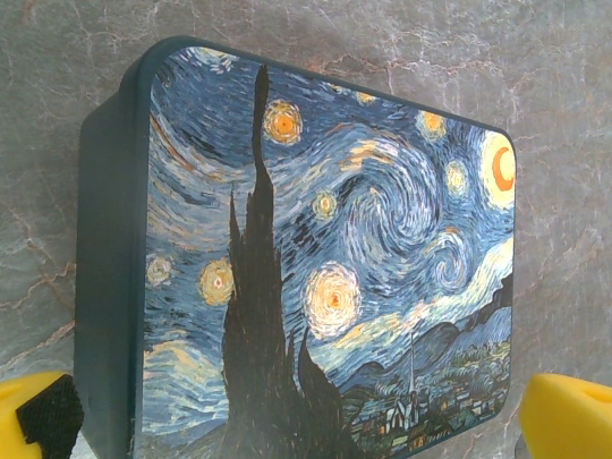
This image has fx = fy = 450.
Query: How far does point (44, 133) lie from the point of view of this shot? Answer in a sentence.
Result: That's 15.2 cm.
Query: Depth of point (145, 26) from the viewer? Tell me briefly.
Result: 17.4 cm, roughly.
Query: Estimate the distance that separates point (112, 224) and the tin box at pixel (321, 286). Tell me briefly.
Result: Roughly 6.1 cm in a straight line.
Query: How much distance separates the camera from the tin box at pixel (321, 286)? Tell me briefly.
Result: About 13.4 cm from the camera.
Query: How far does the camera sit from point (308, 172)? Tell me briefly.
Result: 13.0 cm from the camera.
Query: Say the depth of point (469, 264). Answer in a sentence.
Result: It's roughly 18.4 cm from the lens.
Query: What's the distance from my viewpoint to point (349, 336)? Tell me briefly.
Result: Roughly 14.2 cm from the viewpoint.
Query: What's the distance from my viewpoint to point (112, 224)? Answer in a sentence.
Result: It's about 11.3 cm away.
